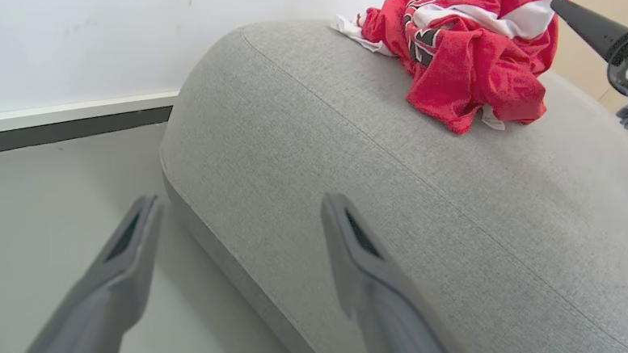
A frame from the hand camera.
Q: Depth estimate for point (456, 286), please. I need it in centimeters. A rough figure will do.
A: 36 centimeters
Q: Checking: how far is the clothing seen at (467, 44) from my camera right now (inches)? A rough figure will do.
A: 15 inches
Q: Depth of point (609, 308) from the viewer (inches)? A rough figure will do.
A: 14 inches
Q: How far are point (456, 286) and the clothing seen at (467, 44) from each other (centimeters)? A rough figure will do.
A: 21 centimeters
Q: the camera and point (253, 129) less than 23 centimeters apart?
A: nope
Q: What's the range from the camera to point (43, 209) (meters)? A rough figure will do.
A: 0.50 meters
